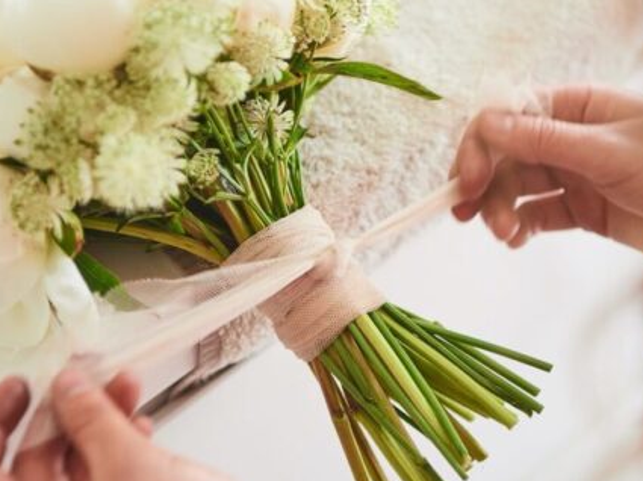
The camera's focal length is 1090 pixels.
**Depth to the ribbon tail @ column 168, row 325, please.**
0.526 meters

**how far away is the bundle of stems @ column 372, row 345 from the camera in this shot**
0.583 meters

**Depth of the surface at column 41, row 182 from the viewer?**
0.486 meters

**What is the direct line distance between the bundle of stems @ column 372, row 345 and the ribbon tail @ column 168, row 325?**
0.120 meters

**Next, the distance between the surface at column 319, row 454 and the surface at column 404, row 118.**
0.247 meters

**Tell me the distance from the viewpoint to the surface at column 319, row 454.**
0.783 meters

